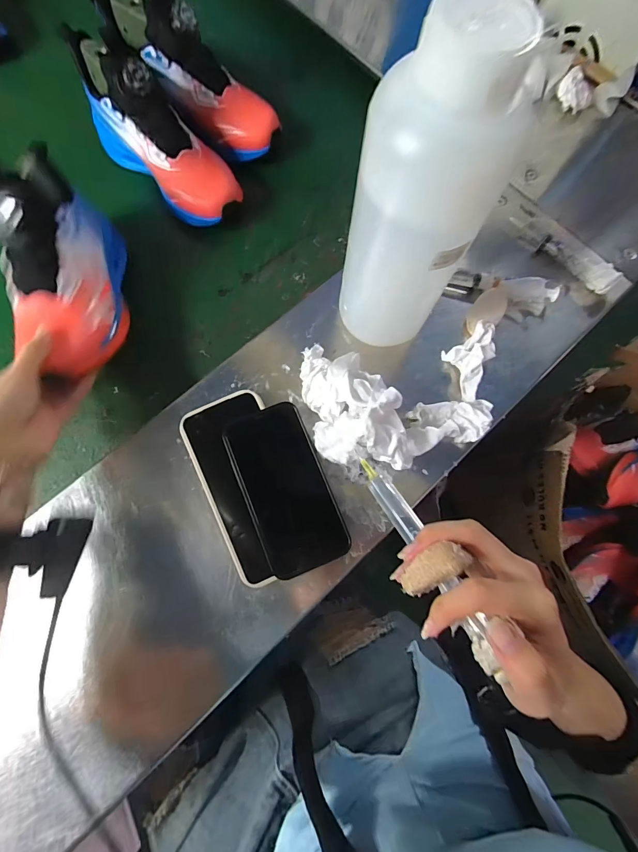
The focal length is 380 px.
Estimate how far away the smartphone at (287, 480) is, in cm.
34.2
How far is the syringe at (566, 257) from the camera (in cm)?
42.9
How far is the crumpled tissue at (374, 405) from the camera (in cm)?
36.0
